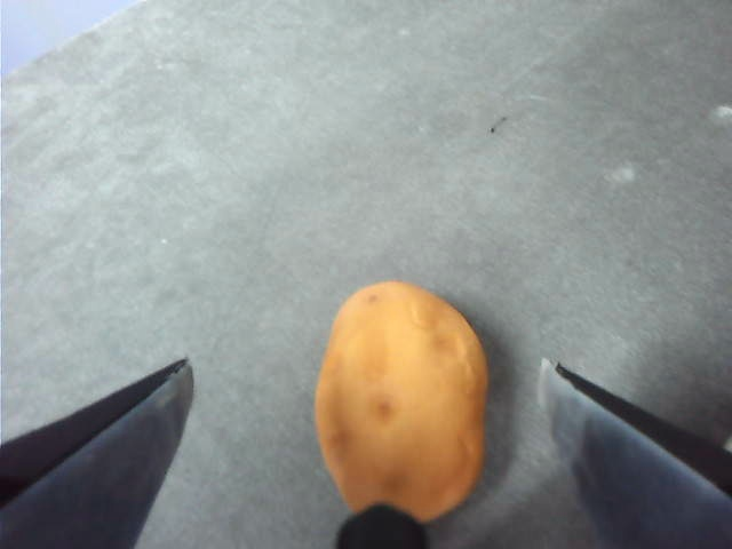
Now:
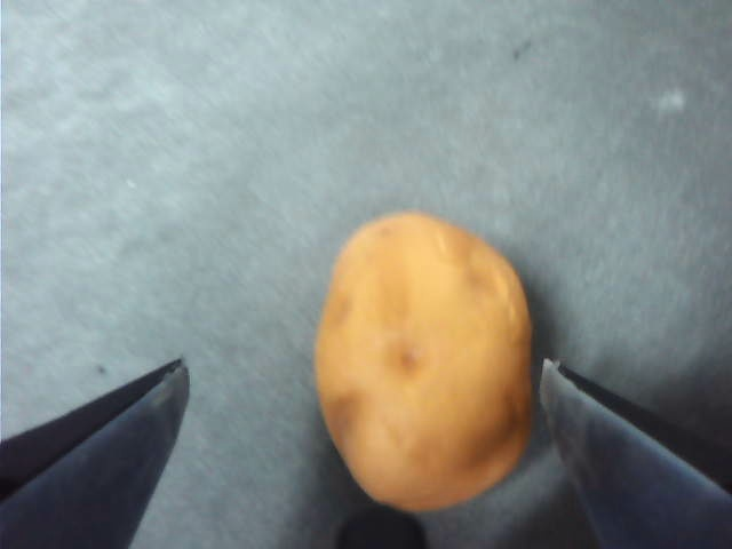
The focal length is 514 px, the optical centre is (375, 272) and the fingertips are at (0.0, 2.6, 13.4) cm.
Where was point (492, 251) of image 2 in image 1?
[457, 315]
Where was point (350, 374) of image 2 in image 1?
[340, 417]
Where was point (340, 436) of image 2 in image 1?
[333, 467]
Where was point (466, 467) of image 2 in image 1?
[427, 495]
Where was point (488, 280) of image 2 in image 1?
[451, 343]
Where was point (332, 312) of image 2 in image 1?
[329, 364]
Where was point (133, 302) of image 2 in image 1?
[167, 346]
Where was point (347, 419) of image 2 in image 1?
[338, 454]
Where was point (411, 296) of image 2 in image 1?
[388, 356]
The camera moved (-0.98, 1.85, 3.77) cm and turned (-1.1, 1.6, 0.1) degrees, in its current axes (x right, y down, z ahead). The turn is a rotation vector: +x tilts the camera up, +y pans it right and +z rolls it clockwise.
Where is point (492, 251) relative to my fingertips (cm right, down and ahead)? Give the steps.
Same point in image 1: (457, 315)
Lens distortion: small
With the camera's turn undone = (457, 315) rotated by (1.1, -1.6, -0.1) degrees = (442, 305)
Disparity in y = 305 - 251 = 54 px
Pixels from centre = 305 - 272 = 33 px
Depth = (focal length * move down - pixels from centre * move ahead) / disparity = (514 * 1.85 - 33 * 3.77) / 54 = (950.9 - 124.41) / 54 = 826.49 / 54 = 15.3 cm
Right of the camera = (x - centre x) * depth / focal length = (492 - 375) * 15.3 / 514 = 3.5 cm
Down from the camera = (y - centre y) * depth / focal length = (251 - 272) * 15.3 / 514 = -0.6 cm
From the fingertips = (right, down, depth) - fingertips = (3.5, -0.6, 15.3) - (0.0, 2.6, 13.4) = (3.5, -3.2, 1.9) cm
Between the fingers? no
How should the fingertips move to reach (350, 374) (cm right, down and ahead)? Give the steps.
Same point in image 1: (340, 417)
Lens distortion: small
With the camera's turn undone = (340, 417) rotated by (1.1, -1.6, -0.1) degrees = (326, 407)
Disparity in y = 407 - 374 = 33 px
Pixels from centre = 407 - 272 = 135 px
Depth = (focal length * move down - pixels from centre * move ahead) / disparity = (514 * 1.85 - 135 * 3.77) / 33 = (950.9 - 508.95) / 33 = 441.95 / 33 = 13.4 cm
Right of the camera = (x - centre x) * depth / focal length = (350 - 375) * 13.4 / 514 = -0.7 cm
Down from the camera = (y - centre y) * depth / focal length = (374 - 272) * 13.4 / 514 = 2.7 cm
From the fingertips = (right, down, depth) - fingertips = (-0.7, 2.7, 13.4) - (0.0, 2.6, 13.4) = (-0.7, 0.1, 0.0) cm
Between the fingers? yes
